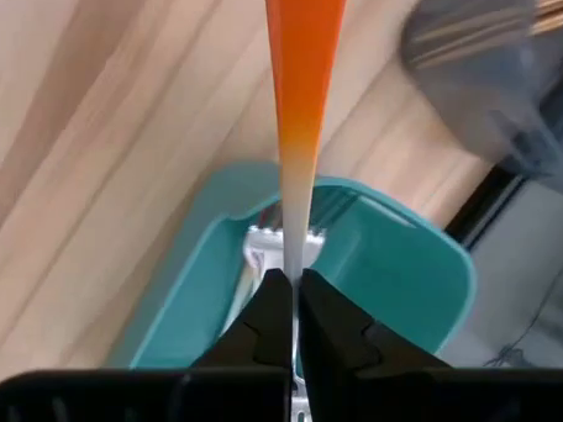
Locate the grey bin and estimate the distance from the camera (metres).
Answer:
(510, 66), 0.164 metres

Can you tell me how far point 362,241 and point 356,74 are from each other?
0.10 meters

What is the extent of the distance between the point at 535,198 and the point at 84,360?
12.96 inches

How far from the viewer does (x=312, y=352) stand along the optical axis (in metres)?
0.08

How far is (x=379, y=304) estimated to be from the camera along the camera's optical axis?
0.24m

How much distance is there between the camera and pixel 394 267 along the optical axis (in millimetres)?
238

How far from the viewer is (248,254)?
22.7cm

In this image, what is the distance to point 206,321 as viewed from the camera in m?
0.24

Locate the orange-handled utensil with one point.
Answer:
[303,66]

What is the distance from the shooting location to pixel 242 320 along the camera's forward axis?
74 mm

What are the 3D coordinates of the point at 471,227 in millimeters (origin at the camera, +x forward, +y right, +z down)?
(295, 136, 12)

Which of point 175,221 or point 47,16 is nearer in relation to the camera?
point 47,16

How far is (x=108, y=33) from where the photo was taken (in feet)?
0.53

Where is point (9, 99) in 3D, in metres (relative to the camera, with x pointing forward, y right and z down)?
(0.154, -0.108, -0.044)

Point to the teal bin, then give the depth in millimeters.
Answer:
(410, 258), 223 millimeters

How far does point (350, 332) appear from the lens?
0.07 meters

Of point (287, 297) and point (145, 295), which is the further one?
point (145, 295)

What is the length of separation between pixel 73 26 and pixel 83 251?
0.10 meters

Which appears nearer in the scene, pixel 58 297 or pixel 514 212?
pixel 58 297

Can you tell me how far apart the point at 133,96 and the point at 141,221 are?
0.06 m
